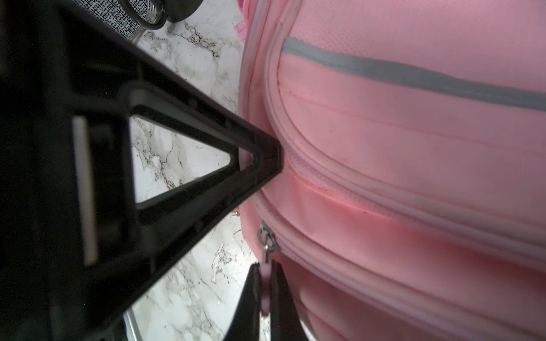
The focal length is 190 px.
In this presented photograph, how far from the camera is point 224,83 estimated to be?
0.762 ft

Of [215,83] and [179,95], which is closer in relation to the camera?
[179,95]

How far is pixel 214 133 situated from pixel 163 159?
0.187 meters

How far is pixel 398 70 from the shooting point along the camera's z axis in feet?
0.277

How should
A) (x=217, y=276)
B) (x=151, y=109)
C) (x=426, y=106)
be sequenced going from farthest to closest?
(x=217, y=276) → (x=426, y=106) → (x=151, y=109)

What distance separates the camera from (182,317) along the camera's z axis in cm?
17.7

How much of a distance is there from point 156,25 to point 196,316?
36.3cm

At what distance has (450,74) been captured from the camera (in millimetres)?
82

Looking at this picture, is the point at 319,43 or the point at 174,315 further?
the point at 174,315

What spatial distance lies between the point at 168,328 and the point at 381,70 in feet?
0.810

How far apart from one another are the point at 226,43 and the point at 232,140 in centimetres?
22.3

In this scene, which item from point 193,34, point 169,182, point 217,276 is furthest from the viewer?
point 193,34

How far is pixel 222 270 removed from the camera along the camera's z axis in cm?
17.6

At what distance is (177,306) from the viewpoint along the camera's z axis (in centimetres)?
18.1

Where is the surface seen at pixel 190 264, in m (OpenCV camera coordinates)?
(-0.080, 0.085, 0.186)

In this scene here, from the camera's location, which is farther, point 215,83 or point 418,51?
point 215,83

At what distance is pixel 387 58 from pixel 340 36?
24 mm

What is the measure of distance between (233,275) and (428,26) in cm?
19.9

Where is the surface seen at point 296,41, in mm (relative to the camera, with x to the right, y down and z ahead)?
(11, -61, 97)

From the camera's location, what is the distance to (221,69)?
239 mm

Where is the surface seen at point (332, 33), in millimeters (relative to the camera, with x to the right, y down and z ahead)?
(29, -63, 95)

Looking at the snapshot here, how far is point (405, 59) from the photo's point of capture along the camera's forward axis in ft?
0.278

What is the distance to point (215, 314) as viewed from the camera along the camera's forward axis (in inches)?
6.64
